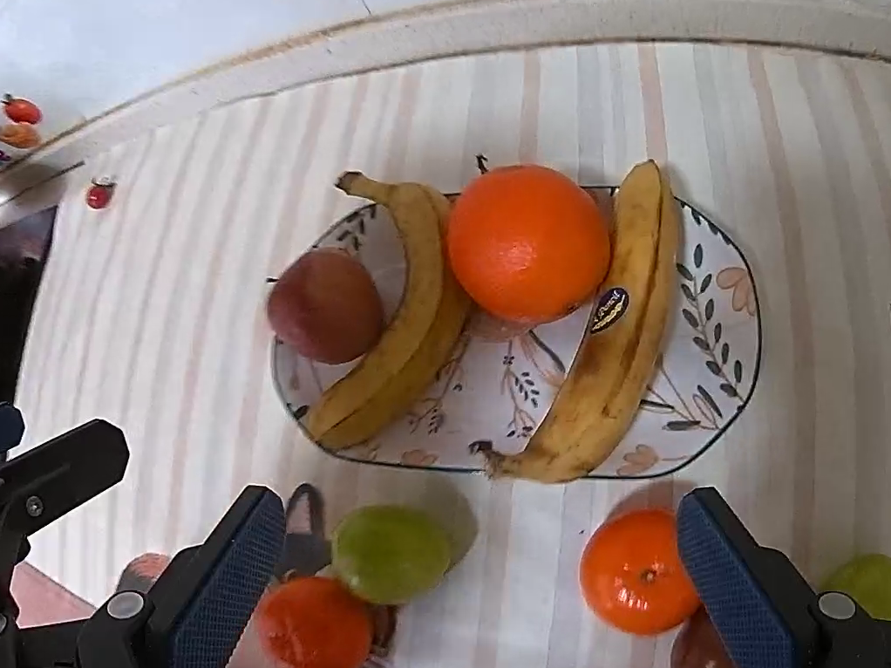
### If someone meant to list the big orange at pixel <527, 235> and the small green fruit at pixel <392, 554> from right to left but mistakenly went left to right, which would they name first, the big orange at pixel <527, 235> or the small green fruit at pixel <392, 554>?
The small green fruit

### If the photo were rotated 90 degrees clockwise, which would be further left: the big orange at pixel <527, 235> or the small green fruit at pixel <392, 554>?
The small green fruit

